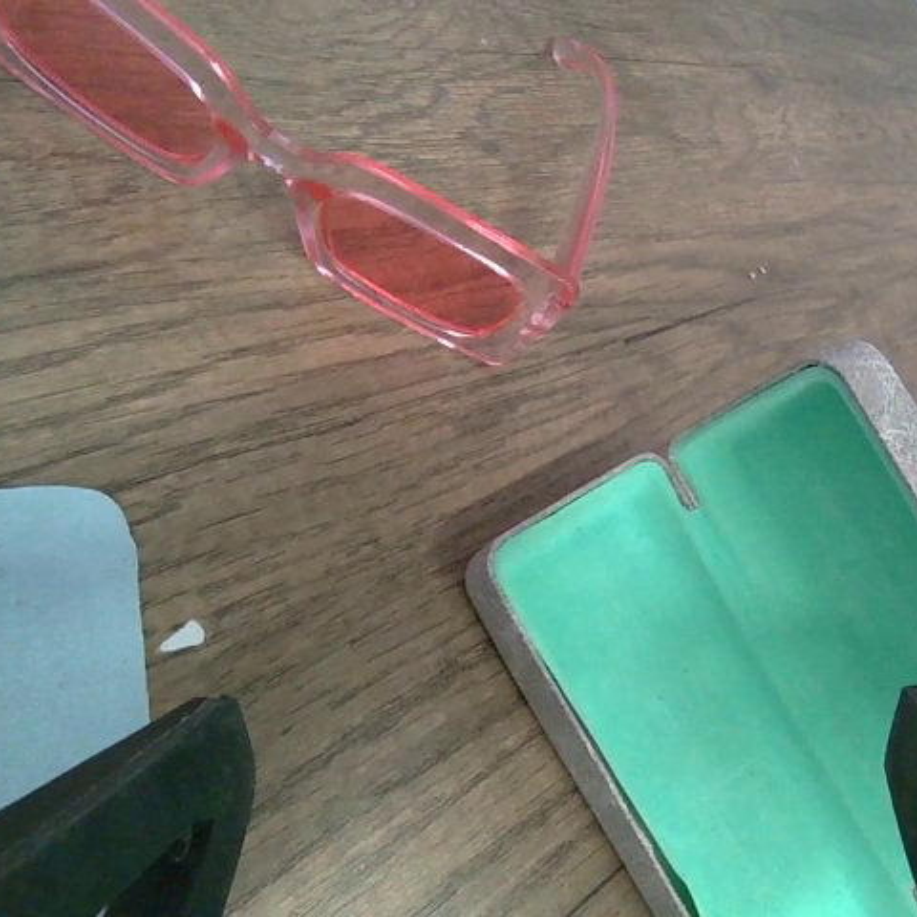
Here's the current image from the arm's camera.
**I need the approach-axis distance from the fingertips to the pale blue cloth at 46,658.
A. 0.018 meters
B. 0.034 meters
C. 0.066 meters
D. 0.009 meters**
B

**Relative to the hand, does the tiny white crumb at 190,635 fall on the left or right?
A. left
B. right**
A

**What is the lateral distance, with direction, from the gripper tips to the pale blue cloth?
A. 0.094 meters to the right
B. 0.094 meters to the left**
B

**Tell me whether the jaws would still fall short of the tiny white crumb at 190,635 once pushed 0.09 meters along their axis.
A. Yes
B. No**
B

